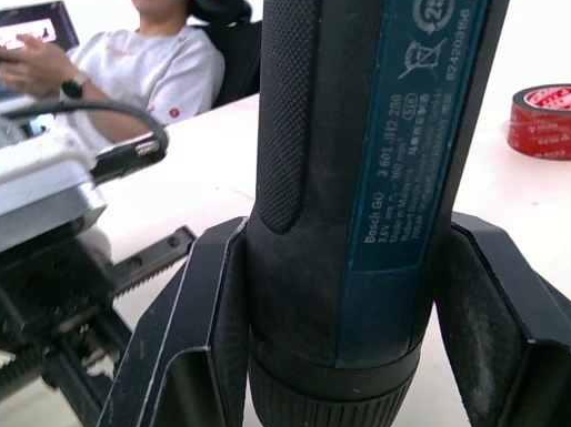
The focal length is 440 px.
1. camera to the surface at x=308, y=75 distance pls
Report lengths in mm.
61
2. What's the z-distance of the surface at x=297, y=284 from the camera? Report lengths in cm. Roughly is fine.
7
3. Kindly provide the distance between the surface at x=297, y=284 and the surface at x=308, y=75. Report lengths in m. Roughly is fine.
0.03
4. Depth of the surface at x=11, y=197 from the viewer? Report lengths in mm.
113
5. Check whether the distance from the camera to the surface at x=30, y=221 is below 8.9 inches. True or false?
true
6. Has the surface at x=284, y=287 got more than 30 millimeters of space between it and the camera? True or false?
true
